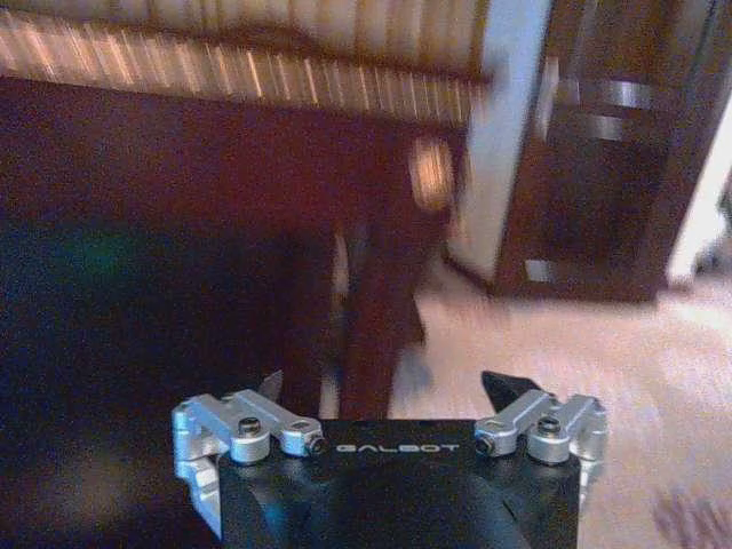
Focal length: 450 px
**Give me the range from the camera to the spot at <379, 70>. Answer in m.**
0.37 metres

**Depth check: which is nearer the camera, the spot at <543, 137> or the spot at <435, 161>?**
the spot at <435, 161>

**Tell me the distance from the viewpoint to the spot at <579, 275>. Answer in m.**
2.03 metres

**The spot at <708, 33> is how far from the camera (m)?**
1.67 metres

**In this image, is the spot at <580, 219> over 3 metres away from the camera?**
no

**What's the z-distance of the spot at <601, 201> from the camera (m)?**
1.93 metres

